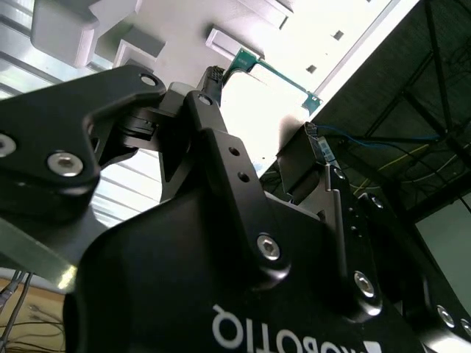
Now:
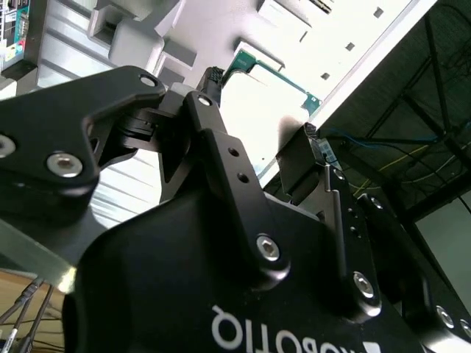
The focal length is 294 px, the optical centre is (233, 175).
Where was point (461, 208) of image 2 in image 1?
[462, 209]
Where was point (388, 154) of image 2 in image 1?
[388, 153]
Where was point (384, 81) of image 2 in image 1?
[384, 77]
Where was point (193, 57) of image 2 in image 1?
[160, 47]
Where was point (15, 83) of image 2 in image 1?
out of view
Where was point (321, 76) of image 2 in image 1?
[307, 69]
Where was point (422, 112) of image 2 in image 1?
[422, 109]
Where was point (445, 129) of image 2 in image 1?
[447, 127]
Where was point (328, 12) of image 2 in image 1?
out of view
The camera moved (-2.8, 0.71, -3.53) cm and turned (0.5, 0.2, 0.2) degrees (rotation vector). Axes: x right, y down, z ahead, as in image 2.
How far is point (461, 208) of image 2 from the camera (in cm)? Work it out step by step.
In image 1: (462, 209)
Lens distortion: small
Corrected for the turn = (462, 209) rotated by (-0.5, -0.2, -0.2) degrees = (461, 211)
Shift in y = 211 - 208 = 3 px, too small to triangulate
Depth ~ 108.3 cm
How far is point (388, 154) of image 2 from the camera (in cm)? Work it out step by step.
In image 1: (388, 153)
Lens distortion: small
Corrected for the turn = (388, 153) rotated by (-0.5, -0.2, -0.2) degrees = (387, 155)
Shift in x = 387 - 388 = -1 px, too small to triangulate
Depth ~ 137.8 cm
